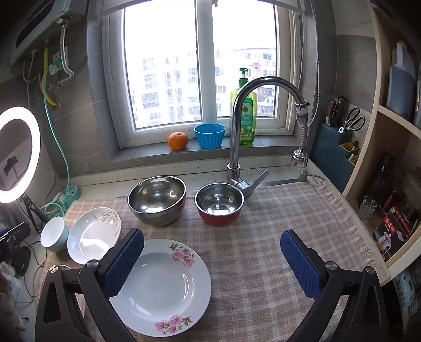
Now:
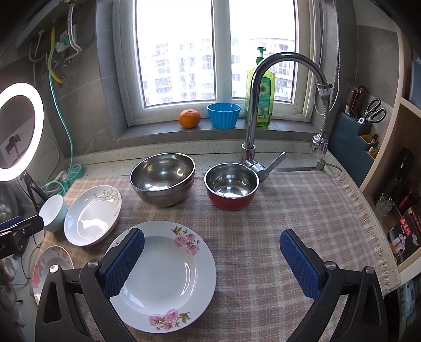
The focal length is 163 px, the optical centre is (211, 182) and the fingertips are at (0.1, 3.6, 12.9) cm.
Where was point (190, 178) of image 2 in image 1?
[182, 199]
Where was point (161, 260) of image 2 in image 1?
[160, 274]
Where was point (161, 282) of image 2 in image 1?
[163, 293]
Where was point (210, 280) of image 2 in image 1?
[205, 288]
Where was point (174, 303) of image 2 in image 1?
[176, 310]
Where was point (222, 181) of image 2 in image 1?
[211, 200]
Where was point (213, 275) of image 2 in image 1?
[208, 284]
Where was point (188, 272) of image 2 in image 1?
[186, 282]
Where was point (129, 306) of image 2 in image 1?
[136, 315]
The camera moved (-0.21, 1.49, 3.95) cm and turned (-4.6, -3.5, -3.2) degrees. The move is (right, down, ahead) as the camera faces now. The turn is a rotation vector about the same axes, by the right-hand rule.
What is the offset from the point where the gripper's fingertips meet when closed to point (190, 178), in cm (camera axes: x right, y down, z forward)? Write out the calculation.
Same point in image 1: (182, 199)
Lens distortion: small
With the camera's turn undone = (182, 199) rotated by (4.6, 3.5, 3.2) degrees = (192, 184)
Parallax in y = 184 - 178 = 6 px, too small to triangulate
Estimated depth ≈ 31.4 cm
Right of the camera = (x - centre x) × depth / focal length = (190 - 211) × 31.4 / 163 = -4.0 cm
Down from the camera = (y - centre y) × depth / focal length = (178 - 182) × 31.4 / 163 = -0.8 cm
From the fingertips = (right, down, depth) - fingertips = (-4.0, -0.8, 31.4) - (0.1, 3.6, 12.9) = (-4.1, -4.4, 18.5) cm
Would the fingertips close on that exact spot? no
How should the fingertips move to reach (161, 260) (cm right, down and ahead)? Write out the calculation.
Same point in image 1: (160, 274)
Lens distortion: too large to triangulate
Estimated depth ≈ 24.9 cm
Right of the camera ≈ -8.6 cm
Down from the camera ≈ 13.5 cm
From the fingertips = (right, down, depth) - fingertips = (-8.6, 13.5, 24.9) - (0.1, 3.6, 12.9) = (-8.7, 9.9, 12.0) cm
Would the fingertips close on that exact spot? no
